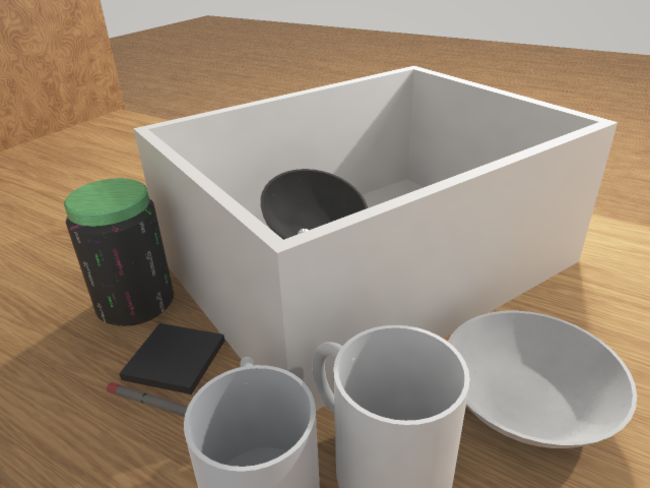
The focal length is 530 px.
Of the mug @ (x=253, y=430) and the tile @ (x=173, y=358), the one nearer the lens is the mug.
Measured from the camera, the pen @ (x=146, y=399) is 45.8 cm away.
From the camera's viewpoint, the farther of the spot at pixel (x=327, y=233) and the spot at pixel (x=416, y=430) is the spot at pixel (x=327, y=233).
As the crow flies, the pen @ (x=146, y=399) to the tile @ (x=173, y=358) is 4.9 cm.
